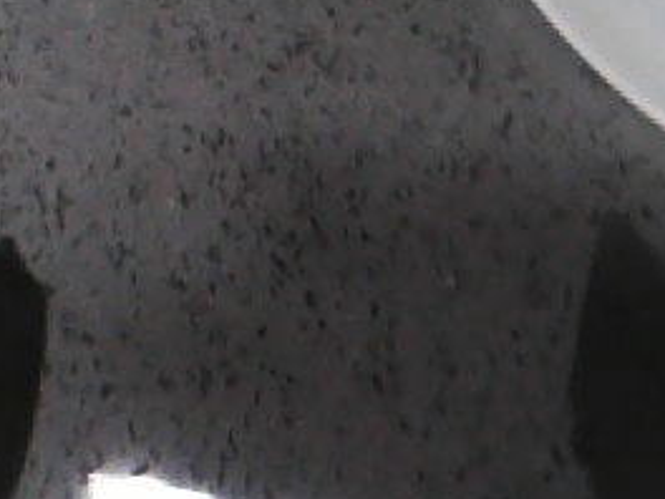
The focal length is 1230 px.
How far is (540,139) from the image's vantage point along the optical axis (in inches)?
7.98

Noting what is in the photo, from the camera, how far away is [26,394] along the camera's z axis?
4.37 inches

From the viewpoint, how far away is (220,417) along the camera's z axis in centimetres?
20.6

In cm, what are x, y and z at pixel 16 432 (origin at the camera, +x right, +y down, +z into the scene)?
(-2.7, 1.5, 10.9)

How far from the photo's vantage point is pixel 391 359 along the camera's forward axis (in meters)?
0.203

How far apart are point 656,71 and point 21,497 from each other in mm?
122

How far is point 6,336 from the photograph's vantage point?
0.104 m

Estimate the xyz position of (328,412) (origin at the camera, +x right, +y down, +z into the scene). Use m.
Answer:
(-0.001, 0.025, 0.204)

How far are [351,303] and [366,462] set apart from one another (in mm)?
24

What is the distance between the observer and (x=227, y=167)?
208mm

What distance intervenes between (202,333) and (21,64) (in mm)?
57

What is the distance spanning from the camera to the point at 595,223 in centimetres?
20.1

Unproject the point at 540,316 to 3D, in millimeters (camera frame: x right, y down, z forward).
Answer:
(33, 10, 201)

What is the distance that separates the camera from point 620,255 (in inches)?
4.37

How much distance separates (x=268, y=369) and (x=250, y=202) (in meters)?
0.027

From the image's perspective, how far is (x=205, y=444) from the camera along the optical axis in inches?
8.13
